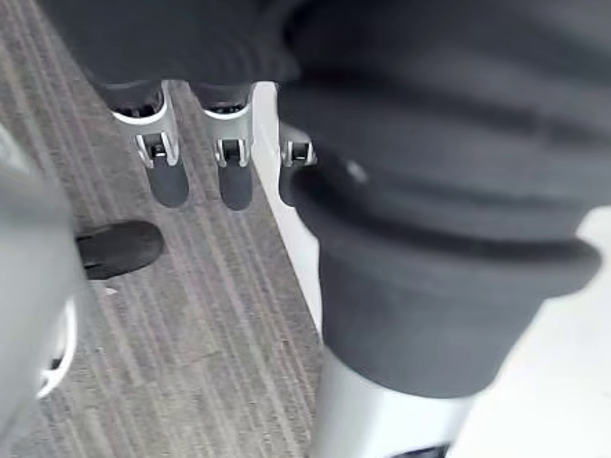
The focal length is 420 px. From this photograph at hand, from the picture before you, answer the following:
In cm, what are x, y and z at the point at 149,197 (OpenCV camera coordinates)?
(-22.0, -4.4, 58.9)

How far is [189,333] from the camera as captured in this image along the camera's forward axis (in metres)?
0.60

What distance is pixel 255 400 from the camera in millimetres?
624

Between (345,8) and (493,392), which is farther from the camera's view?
(493,392)

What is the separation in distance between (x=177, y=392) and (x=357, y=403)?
0.60 m

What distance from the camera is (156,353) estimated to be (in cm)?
58.5

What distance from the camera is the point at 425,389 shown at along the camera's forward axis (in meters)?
0.06

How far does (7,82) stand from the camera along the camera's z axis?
549mm

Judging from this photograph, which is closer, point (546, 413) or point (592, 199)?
point (592, 199)

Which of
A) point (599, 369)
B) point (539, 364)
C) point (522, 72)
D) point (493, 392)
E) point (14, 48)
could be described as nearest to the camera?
point (522, 72)

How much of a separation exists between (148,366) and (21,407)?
1.667ft

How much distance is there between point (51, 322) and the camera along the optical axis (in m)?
0.12

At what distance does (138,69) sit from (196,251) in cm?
53.3

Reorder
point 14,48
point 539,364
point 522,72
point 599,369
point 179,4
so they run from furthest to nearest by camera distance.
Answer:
point 14,48 → point 539,364 → point 599,369 → point 179,4 → point 522,72

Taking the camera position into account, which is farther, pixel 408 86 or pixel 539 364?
pixel 539 364

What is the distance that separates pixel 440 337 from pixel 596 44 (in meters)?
0.04

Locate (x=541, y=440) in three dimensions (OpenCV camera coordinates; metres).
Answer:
(0.133, 0.119, 0.231)

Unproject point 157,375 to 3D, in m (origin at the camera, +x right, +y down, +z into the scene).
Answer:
(-0.210, 0.209, 0.585)

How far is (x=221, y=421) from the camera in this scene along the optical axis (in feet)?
2.00

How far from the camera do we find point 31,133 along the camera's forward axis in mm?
553

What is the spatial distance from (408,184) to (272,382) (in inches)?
24.82

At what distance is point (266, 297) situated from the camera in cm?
63.1

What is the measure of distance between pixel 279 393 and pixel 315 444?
1.979 ft
